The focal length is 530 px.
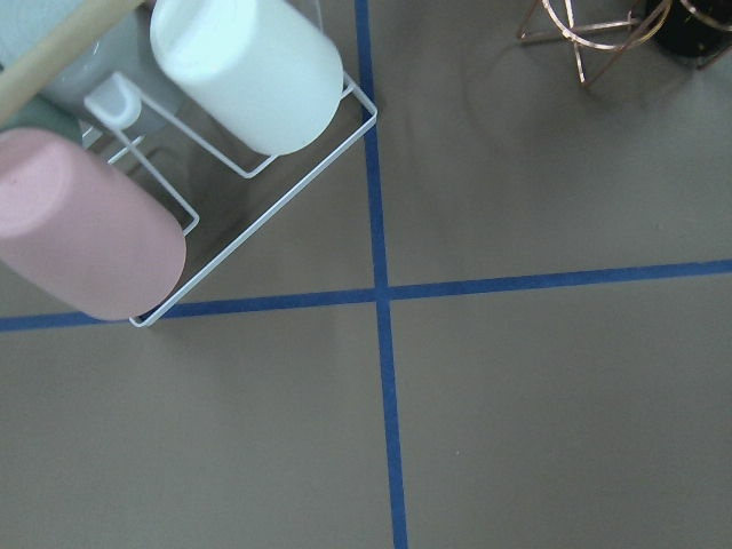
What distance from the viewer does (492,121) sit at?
1.284ft

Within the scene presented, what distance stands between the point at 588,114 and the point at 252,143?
9.90 inches

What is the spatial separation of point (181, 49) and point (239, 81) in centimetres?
2.8

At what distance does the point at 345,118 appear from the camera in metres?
0.389

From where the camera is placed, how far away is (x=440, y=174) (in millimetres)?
388

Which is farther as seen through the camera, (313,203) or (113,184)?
(313,203)

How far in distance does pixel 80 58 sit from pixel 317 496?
29.8 centimetres

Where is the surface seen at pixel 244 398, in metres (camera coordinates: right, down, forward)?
(-0.086, 0.085, 0.375)

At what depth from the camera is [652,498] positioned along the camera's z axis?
0.373m

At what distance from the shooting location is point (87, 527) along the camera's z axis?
0.367m

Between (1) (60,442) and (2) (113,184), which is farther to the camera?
(1) (60,442)

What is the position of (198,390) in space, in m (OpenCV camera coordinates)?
(-0.118, 0.080, 0.375)

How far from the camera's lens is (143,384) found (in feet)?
1.230

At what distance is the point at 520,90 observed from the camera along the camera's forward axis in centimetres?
39.3

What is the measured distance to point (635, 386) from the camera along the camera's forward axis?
37.8 cm

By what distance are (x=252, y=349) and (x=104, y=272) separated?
132mm

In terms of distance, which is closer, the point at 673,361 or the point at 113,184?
the point at 113,184

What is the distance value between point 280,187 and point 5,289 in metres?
0.210

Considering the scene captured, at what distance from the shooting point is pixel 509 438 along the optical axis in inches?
14.75

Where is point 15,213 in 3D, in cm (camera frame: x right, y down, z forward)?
(-14.7, -2.7, 22.2)

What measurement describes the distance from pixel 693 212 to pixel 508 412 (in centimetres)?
20.0
